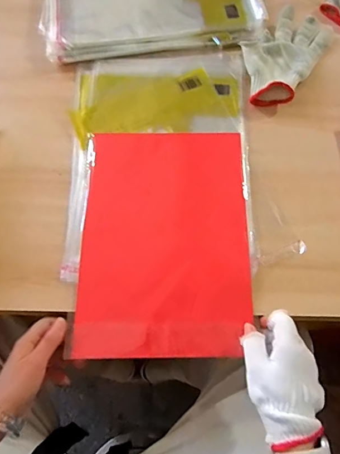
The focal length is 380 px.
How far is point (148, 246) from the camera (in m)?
0.476
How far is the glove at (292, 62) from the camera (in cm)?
59.1
